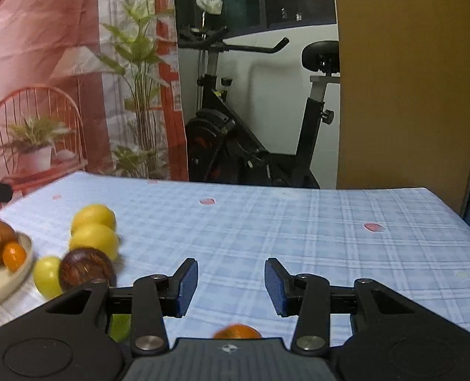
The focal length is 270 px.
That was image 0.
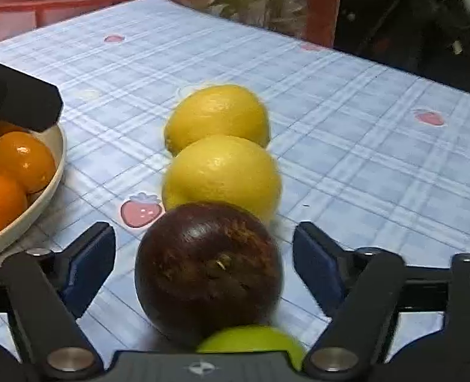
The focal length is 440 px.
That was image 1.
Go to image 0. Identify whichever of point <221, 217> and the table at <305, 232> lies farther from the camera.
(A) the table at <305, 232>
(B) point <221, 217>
B
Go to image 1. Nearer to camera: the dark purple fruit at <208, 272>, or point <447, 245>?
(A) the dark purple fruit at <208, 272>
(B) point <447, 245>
A
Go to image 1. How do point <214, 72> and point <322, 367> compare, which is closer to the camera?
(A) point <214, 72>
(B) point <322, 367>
B
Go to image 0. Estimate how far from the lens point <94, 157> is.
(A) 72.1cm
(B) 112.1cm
B
